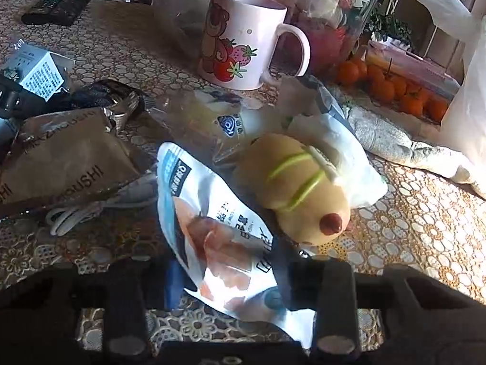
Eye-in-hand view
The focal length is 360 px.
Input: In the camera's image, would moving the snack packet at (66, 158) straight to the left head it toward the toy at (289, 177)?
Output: no
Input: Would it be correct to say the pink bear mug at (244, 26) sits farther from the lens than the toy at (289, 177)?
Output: yes
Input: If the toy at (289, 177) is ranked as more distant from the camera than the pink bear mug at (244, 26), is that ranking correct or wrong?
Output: wrong
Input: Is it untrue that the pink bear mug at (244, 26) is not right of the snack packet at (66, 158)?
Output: yes
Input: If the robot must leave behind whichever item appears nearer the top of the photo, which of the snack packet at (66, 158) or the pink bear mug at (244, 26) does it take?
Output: the snack packet
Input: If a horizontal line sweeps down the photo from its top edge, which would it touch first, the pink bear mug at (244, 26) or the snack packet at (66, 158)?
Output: the pink bear mug
